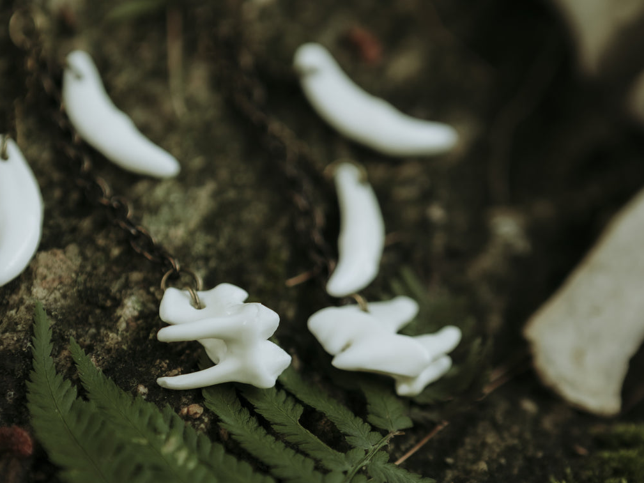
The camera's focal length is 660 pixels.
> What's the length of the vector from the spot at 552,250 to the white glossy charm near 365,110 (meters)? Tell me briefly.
It comes to 0.041 m.
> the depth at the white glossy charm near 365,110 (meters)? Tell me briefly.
The camera is 0.113 m from the white glossy charm near 365,110.
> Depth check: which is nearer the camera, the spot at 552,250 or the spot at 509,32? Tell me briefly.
That would be the spot at 552,250.
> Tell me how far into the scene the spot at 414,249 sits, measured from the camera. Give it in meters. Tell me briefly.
0.109 m or so.
